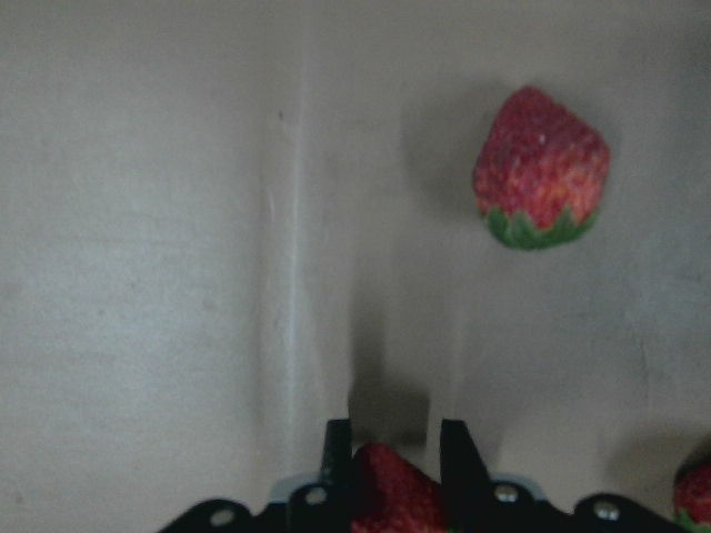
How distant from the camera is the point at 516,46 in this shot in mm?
135

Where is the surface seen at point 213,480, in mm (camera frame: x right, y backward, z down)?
(-46, -166, 68)

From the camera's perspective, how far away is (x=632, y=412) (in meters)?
0.159

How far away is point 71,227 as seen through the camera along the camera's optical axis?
147 millimetres

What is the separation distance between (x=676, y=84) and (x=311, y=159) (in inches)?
3.92

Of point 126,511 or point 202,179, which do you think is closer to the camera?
point 202,179

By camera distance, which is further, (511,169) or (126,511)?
(126,511)

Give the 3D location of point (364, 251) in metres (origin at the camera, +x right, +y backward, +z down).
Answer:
(0.002, -0.148, -0.005)

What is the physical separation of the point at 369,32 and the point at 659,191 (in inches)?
3.58

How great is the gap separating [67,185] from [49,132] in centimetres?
1.5

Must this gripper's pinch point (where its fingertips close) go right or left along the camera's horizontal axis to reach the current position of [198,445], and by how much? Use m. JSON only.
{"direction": "left", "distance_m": 0.062}

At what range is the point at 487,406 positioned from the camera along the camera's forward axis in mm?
159

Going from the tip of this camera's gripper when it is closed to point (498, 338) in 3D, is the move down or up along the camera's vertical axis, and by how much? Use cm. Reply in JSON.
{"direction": "up", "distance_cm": 3.7}

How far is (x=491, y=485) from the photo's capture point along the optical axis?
116mm

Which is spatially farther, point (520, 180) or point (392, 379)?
point (392, 379)

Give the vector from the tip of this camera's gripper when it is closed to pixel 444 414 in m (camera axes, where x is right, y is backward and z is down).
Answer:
(0.015, 0.000, -0.012)

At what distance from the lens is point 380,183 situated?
0.143 metres

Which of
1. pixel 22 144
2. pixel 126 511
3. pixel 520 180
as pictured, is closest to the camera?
pixel 520 180

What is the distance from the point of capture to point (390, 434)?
0.530ft

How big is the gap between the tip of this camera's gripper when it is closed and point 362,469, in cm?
1.8

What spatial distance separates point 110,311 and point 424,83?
0.365ft

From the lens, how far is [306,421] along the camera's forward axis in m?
0.161

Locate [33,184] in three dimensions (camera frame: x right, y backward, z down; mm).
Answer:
(-90, -144, -23)

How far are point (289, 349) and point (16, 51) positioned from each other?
10.9cm

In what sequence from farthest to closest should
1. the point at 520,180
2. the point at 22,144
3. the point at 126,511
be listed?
the point at 126,511 → the point at 22,144 → the point at 520,180

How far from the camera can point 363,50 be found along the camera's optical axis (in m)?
0.135
